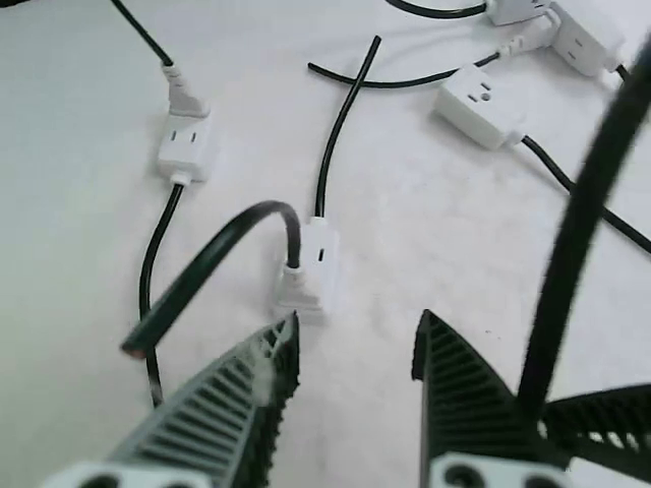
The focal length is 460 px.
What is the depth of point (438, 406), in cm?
9.1
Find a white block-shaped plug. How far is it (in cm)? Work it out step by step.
Pixel: (480, 107)
Edges: (447, 81), (521, 137)
Apparent size = sqrt((521 - 447)^2 + (137 - 81)^2) = 93 px
Actual size: about 5.6 cm
Distance = focal length * actual size / apparent size = 460 * 5.6 / 93 = 27.7 cm
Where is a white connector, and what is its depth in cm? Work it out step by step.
Pixel: (188, 146)
Edges: (166, 124), (213, 127)
Apparent size = sqrt((213 - 166)^2 + (127 - 124)^2) = 47 px
Actual size: about 2.8 cm
Distance = focal length * actual size / apparent size = 460 * 2.8 / 47 = 27.4 cm
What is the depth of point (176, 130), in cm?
27.6
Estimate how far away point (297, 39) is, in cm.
32.9
